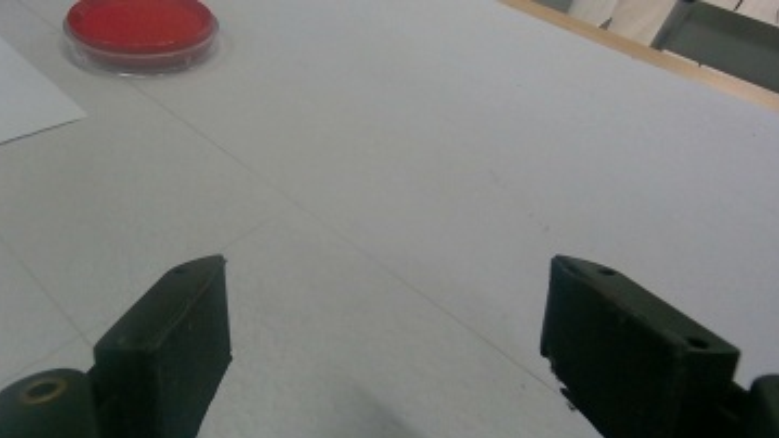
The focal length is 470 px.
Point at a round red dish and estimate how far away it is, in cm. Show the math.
Position in the image: (133, 35)
Endpoints: (68, 36), (213, 36)
Apparent size = 213 - 68 = 145 px
Actual size ≈ 7.2 cm
Distance from the camera = focal length · actual size / apparent size = 470 · 7.2 / 145 = 23.3 cm
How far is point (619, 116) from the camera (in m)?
0.28
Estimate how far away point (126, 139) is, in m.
0.21
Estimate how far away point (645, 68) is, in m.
0.33
